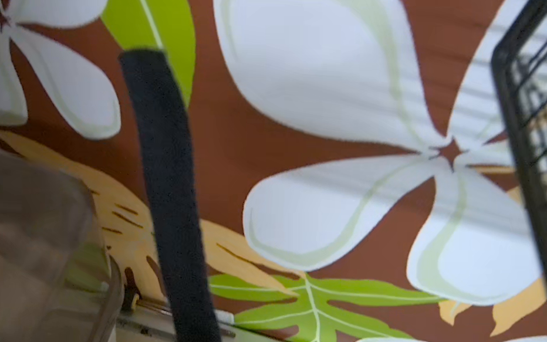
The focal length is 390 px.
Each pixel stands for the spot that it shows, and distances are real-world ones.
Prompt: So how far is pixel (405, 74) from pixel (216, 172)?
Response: 0.111m

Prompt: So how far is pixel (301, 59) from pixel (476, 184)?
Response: 0.112m

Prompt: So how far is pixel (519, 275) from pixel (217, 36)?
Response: 0.228m

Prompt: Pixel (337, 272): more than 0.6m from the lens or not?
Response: no

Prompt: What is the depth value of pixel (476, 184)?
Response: 0.224m

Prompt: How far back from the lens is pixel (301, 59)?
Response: 0.186m

